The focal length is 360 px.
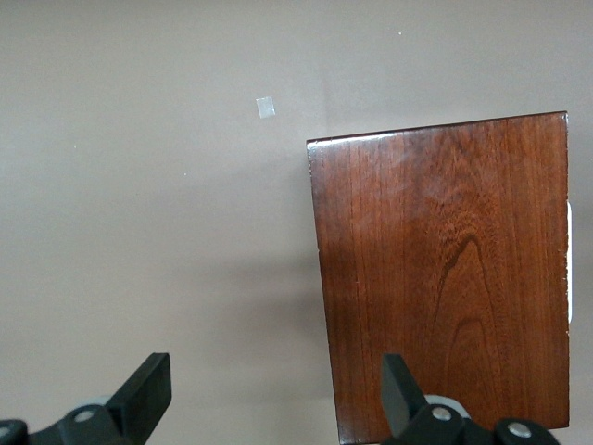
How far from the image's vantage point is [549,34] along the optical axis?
52.6cm

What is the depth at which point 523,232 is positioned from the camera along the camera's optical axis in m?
0.364

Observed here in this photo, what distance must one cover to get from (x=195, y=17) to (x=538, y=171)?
508mm

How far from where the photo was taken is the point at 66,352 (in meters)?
0.628

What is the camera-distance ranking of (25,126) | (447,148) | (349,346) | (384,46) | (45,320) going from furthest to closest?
(45,320)
(25,126)
(384,46)
(349,346)
(447,148)

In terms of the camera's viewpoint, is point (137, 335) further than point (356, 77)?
Yes

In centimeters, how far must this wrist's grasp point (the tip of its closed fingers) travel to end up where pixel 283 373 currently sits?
49.5

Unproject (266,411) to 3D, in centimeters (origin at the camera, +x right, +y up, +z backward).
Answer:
(-5.8, -32.7, -63.2)

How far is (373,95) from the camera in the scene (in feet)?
1.795

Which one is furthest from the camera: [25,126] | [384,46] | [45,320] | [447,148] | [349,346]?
[45,320]

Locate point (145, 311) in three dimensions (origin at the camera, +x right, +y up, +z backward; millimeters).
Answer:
(-263, -145, -612)

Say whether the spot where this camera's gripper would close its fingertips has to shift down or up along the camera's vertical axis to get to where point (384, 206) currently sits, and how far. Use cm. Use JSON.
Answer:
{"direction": "up", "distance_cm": 8.3}

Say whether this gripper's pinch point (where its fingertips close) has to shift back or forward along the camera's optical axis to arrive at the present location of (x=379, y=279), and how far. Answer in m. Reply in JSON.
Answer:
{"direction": "forward", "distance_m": 0.211}

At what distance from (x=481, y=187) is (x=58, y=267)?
0.650m

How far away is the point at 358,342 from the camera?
38.7 centimetres

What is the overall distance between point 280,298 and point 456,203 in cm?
33.7

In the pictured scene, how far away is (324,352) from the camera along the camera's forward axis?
612 mm

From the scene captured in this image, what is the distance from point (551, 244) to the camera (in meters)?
0.364

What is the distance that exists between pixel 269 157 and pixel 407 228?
0.912 feet

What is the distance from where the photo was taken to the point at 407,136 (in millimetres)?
353

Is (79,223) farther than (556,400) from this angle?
Yes

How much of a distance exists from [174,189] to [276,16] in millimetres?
309

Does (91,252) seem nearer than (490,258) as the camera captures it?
No

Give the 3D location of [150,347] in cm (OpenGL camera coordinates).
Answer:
(-25.9, -21.0, -62.1)

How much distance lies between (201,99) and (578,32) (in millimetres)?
569

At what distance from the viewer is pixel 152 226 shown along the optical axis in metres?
0.589

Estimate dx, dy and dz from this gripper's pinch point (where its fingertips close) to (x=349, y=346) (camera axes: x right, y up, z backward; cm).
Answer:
(6.5, -6.7, -22.4)
